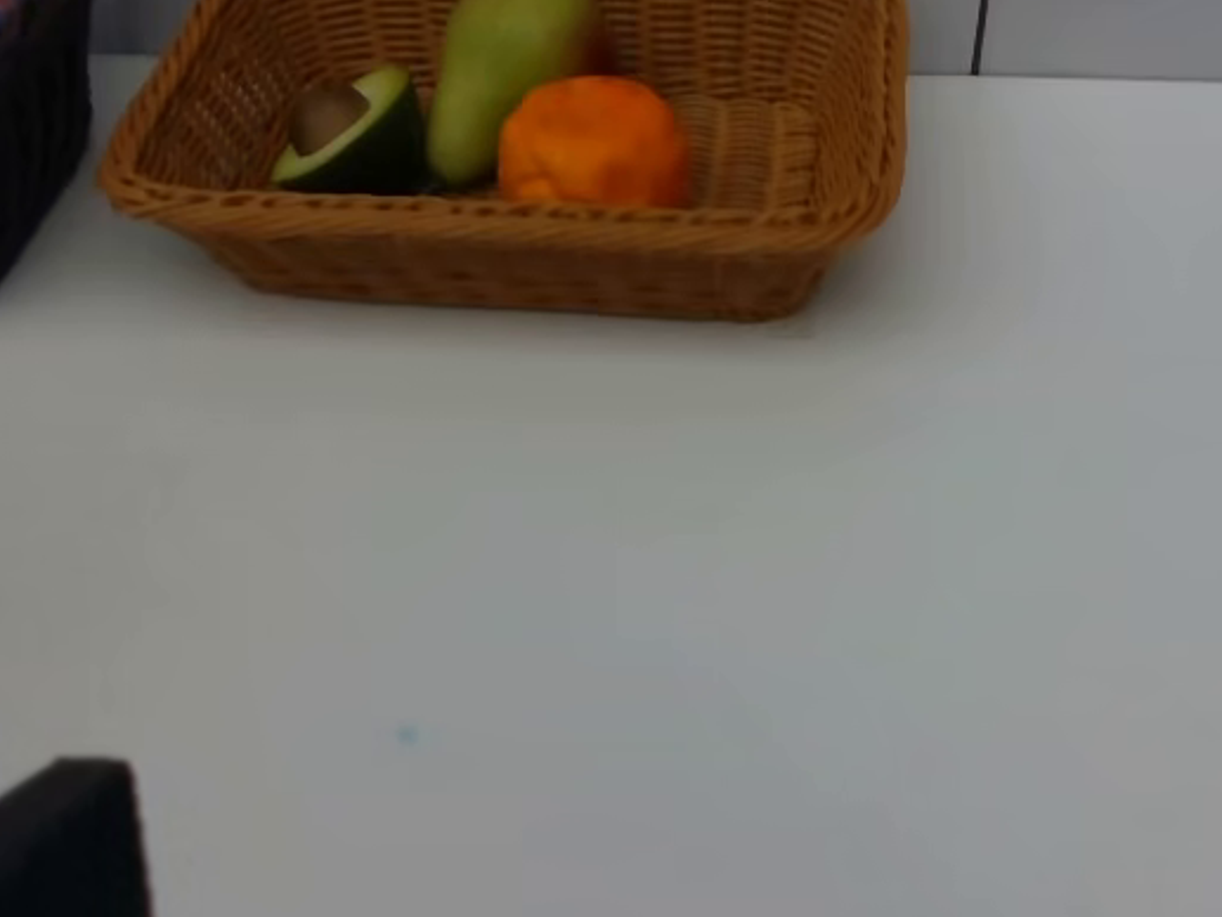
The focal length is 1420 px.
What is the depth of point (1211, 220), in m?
0.600
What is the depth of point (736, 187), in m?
0.602
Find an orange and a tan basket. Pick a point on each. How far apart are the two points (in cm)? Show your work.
Orange: pixel (603, 140), depth ≈ 53.2 cm
Tan basket: pixel (776, 50), depth ≈ 63.0 cm
Difference in the image plane ≈ 9.5 cm
Depth difference = 63.0 − 53.2 = 9.8 cm
Total distance = √(difference in the image plane² + depth difference²) = √(9.5² + 9.8²) = 13.6 cm
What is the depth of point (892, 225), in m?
0.604
